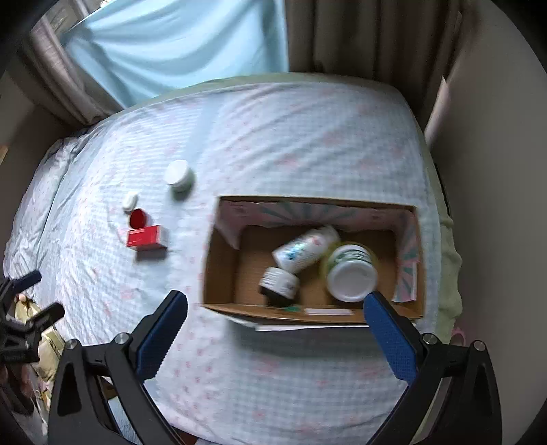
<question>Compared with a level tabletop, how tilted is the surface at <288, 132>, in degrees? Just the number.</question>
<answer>0</answer>
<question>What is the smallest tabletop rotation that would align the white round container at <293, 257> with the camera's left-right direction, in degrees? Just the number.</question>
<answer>27</answer>
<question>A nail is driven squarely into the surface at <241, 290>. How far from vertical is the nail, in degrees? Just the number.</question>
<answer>2</answer>
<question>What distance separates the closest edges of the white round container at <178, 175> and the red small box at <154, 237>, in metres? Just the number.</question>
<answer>0.10</answer>
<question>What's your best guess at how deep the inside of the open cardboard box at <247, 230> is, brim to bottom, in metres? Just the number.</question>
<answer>0.09</answer>
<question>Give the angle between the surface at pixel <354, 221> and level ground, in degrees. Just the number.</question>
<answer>84</answer>
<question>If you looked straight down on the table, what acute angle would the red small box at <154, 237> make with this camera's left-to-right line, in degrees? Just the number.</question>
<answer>4</answer>
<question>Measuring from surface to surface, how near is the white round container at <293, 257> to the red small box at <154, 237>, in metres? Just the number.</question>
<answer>0.24</answer>
